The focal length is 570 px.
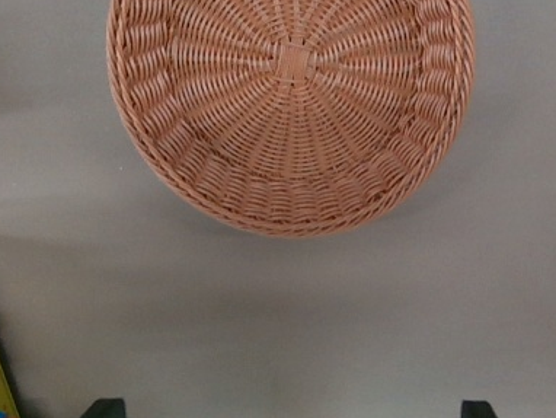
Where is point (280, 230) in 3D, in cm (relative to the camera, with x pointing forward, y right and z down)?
(50.4, 0.3, 2.0)

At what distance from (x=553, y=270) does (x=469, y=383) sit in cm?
16.2

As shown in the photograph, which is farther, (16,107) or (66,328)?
(66,328)

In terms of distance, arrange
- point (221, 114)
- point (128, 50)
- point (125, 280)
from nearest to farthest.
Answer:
point (128, 50) < point (221, 114) < point (125, 280)

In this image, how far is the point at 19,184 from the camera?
568 millimetres

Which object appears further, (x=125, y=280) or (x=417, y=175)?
(x=125, y=280)

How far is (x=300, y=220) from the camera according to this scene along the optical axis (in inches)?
20.02

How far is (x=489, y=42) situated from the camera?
0.489 metres

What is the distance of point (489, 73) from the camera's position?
0.498 meters

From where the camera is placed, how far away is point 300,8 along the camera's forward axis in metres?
0.480

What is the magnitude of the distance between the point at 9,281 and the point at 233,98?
30.7 cm

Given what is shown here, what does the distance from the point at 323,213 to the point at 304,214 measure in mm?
17

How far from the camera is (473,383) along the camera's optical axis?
61.6cm

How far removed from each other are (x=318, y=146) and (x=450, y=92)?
0.421 feet

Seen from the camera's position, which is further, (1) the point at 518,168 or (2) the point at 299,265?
(2) the point at 299,265

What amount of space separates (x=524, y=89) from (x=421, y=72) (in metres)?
0.104

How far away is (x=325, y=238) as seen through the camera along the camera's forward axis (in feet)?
1.857

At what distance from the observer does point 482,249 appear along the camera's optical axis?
22.00 inches

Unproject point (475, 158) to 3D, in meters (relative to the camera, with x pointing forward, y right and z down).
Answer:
(0.526, 0.189, -0.049)

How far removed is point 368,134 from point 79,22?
0.269 meters

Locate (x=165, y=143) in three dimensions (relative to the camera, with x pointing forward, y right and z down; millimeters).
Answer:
(499, -95, -56)

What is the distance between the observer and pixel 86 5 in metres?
0.505

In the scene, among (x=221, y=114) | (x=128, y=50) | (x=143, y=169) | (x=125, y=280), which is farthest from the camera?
(x=125, y=280)
